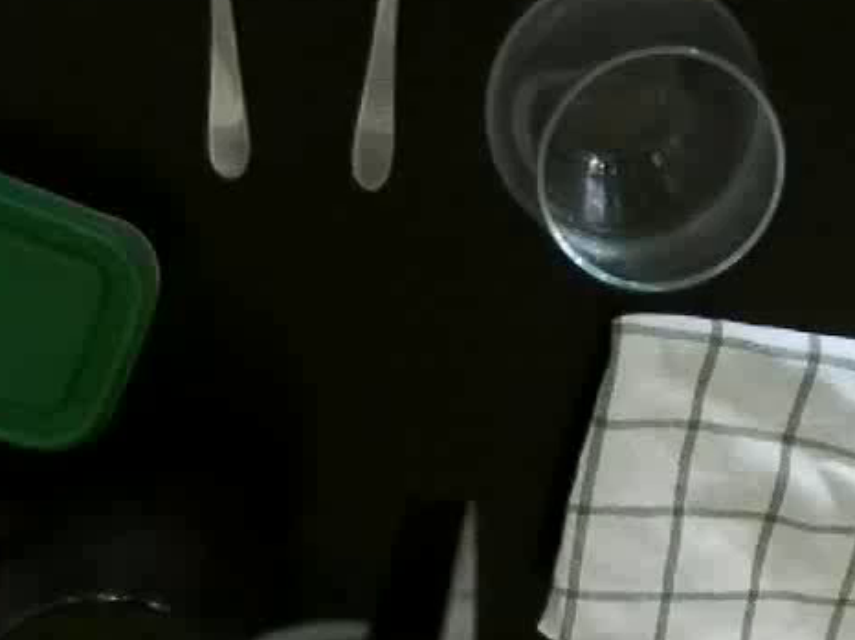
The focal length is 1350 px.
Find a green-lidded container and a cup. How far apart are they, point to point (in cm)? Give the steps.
Green-lidded container: pixel (0, 299), depth ≈ 44.3 cm
Cup: pixel (635, 143), depth ≈ 46.1 cm
Gap in the image plane ≈ 21.7 cm
Depth gap = 46.1 − 44.3 = 1.8 cm
Distance = √(gap in the image plane² + depth gap²) = √(21.7² + 1.8²) = 21.8 cm
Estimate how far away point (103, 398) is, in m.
0.462
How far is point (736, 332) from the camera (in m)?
0.511
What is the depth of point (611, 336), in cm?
51.4
